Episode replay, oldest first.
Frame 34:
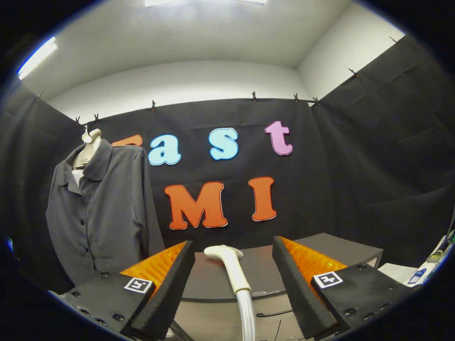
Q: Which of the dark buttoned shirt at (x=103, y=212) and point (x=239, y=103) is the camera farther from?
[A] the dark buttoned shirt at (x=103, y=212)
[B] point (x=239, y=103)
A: B
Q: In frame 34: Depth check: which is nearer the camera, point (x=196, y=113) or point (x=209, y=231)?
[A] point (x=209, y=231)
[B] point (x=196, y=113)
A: A
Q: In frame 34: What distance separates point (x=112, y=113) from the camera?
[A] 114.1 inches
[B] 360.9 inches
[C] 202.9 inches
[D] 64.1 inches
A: D
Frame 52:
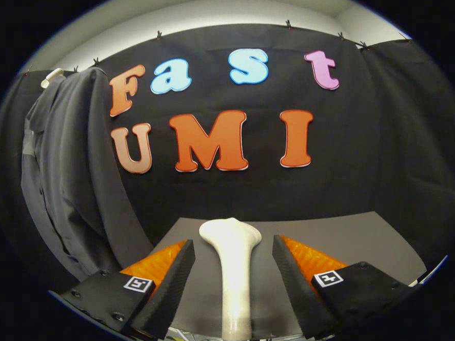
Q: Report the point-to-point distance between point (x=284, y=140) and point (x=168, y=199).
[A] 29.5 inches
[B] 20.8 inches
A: A
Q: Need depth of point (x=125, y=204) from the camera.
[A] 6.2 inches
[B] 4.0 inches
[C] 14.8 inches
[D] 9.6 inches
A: D
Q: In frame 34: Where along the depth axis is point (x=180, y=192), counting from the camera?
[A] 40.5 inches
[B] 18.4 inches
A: A
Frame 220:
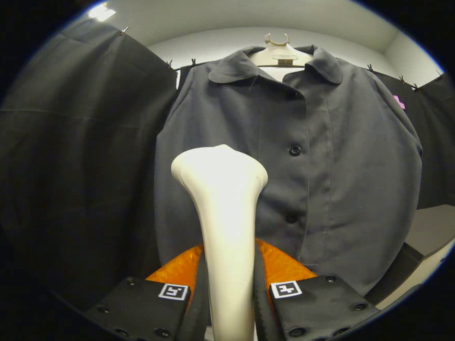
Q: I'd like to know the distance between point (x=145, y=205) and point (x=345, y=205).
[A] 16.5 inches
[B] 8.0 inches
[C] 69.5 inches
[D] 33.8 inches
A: D
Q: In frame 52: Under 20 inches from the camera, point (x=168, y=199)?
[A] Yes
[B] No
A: B
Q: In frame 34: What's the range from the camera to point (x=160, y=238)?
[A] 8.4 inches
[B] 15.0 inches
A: B
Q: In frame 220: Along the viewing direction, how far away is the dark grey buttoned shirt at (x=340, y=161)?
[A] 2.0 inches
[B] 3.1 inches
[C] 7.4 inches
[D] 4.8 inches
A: C
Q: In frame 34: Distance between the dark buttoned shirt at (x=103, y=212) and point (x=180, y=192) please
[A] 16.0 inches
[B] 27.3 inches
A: B
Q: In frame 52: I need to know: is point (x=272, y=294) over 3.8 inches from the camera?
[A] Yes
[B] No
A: A
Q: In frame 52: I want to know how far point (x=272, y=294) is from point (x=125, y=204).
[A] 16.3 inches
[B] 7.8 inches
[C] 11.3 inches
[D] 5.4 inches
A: C
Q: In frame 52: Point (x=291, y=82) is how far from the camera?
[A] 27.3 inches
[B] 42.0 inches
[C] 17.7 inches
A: A
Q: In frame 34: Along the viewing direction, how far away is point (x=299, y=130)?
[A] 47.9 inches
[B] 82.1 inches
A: A
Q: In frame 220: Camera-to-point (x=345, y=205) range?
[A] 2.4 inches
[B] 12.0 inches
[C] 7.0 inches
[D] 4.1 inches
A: C
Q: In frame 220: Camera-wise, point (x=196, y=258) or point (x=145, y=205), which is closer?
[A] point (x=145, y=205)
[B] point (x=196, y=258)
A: B
